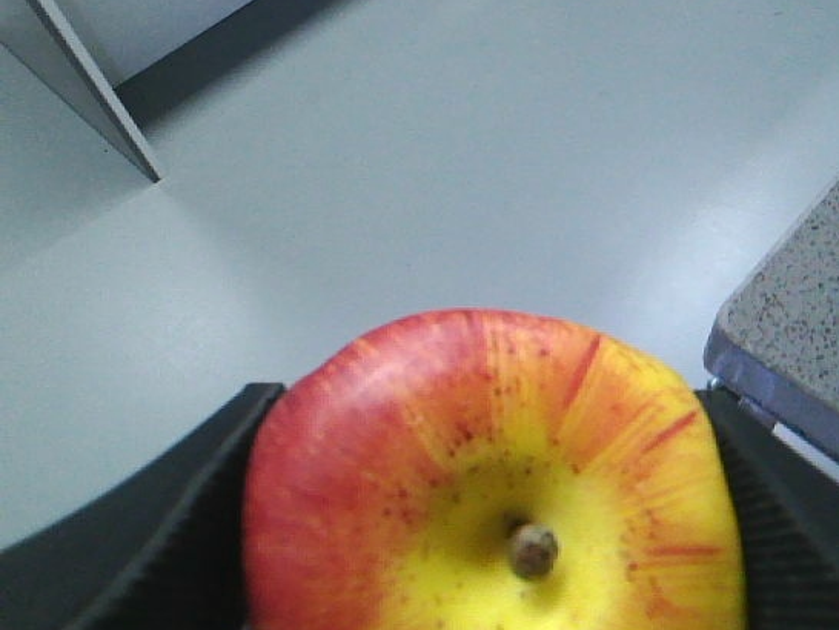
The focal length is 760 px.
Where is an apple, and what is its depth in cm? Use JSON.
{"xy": [486, 477], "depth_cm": 9.3}
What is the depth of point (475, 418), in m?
0.094
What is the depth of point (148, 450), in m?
1.203
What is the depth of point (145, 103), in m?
1.653
